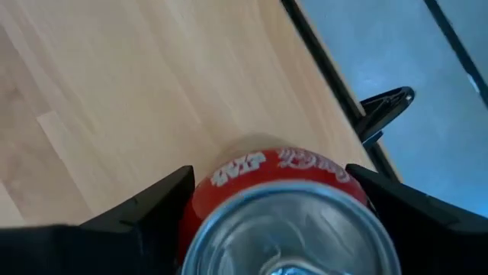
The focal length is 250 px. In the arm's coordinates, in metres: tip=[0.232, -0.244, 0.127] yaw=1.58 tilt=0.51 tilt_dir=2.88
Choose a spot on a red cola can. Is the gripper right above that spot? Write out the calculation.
Red cola can: at (278, 218)
Going straight down, the gripper lands at: (269, 180)
Gap right in the image ≈ -0.006 m, ignoring height (the point only appears right of the landing spot because of the viewpoint)
Gap up in the image ≈ -0.010 m
Image right, in the arm's axes = (cos(yaw), sin(yaw)) = (cos(1.58), sin(1.58)) = (-0.009, 1.000)
Image up, in the arm's axes = (-sin(yaw), cos(yaw)) = (-1.000, -0.009)
Move = gap right * image right + gap up * image up = -0.006 * (-0.009, 1.000) + (-0.010) * (-1.000, -0.009) = (0.010, -0.006) m
Target = tip + move = (0.232, -0.244) + (0.010, -0.006) = (0.242, -0.250) m
Distance to move = sqrt(0.010^2 + (-0.006)^2) = 0.012 m
Lined up (within 0.02 m)? 0.012 < 0.02, so yes
